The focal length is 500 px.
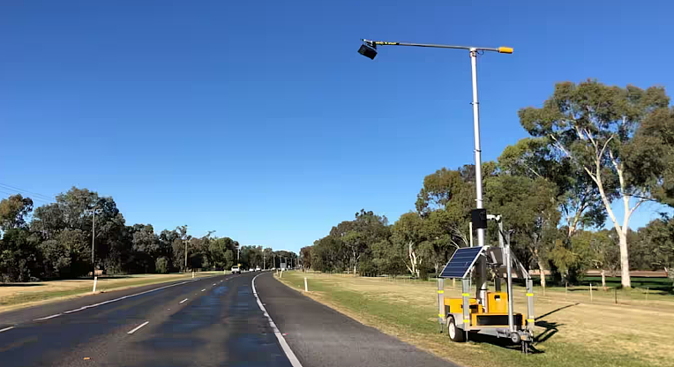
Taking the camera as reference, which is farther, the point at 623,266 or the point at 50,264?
the point at 50,264

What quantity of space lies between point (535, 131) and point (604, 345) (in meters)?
40.4

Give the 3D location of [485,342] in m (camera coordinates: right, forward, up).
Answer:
(3.78, 12.69, -4.05)

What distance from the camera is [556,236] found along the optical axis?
47031 millimetres

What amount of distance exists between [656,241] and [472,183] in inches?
1172

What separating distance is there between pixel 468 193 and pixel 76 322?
5261 cm

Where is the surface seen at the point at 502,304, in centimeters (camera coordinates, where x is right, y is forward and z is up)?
(418, 1260, -306)

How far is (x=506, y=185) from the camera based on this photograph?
160ft

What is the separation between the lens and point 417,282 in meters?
59.2

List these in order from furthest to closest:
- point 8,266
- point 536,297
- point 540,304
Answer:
point 8,266
point 536,297
point 540,304

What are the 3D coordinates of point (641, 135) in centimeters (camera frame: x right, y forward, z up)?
(2422, 3962, 382)

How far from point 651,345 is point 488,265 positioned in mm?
4434

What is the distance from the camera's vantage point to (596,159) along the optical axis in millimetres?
46312

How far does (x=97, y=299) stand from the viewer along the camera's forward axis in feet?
91.6

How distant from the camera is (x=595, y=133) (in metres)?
46.1

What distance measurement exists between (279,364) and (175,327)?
270 inches

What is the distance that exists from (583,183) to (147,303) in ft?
151

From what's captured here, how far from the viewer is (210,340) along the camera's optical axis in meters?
12.2

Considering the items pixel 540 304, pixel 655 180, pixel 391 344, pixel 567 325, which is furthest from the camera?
pixel 655 180

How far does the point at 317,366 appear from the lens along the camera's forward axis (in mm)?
9031

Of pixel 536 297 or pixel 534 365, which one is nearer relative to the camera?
pixel 534 365

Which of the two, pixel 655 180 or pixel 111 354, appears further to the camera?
pixel 655 180

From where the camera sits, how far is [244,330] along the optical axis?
14406 mm
